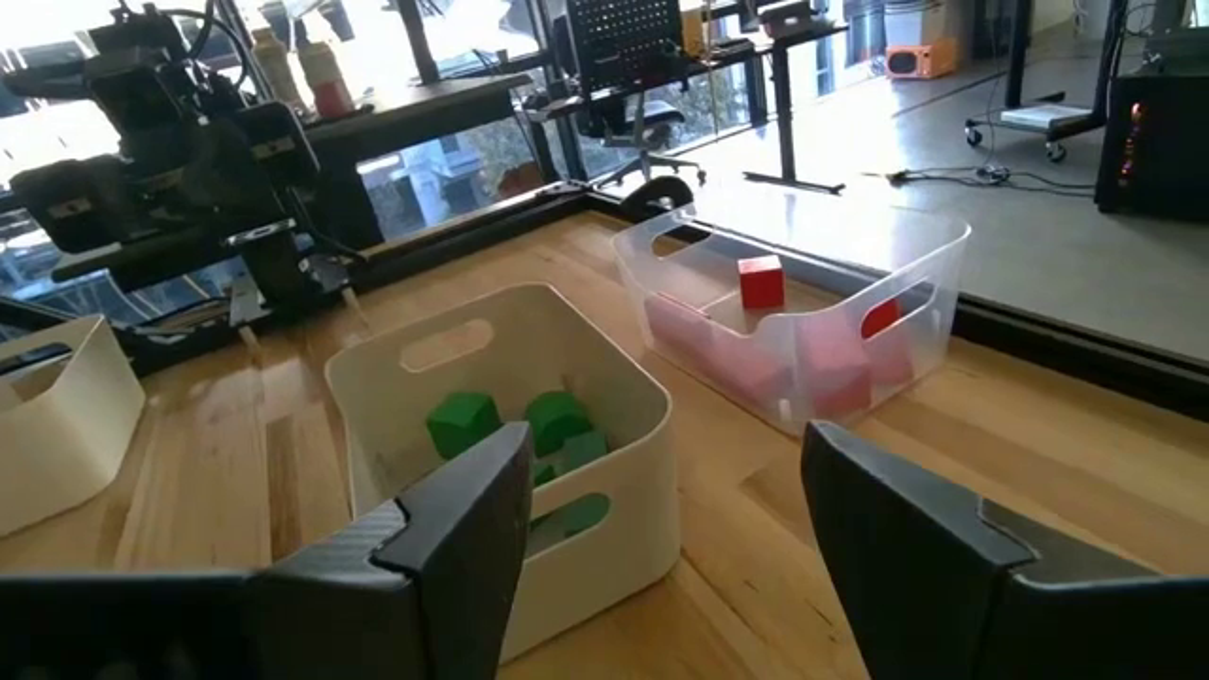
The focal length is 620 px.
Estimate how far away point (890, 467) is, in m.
0.09
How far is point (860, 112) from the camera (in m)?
4.46
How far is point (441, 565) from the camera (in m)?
0.06
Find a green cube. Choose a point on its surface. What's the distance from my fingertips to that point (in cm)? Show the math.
Where the fingertips would meet: pixel (676, 446), depth ≈ 10.9 cm
Green cube: pixel (463, 422), depth ≈ 35.9 cm
Ahead = object depth − fingertip depth = 35.9 − 10.9 = 25.0 cm
Right of the fingertips ≈ -10.0 cm
Down from the fingertips ≈ 2.9 cm
Total distance = √(ahead² + right² + down²) = √(25.0² + (-10.0)² + 2.9²) = 27.1 cm
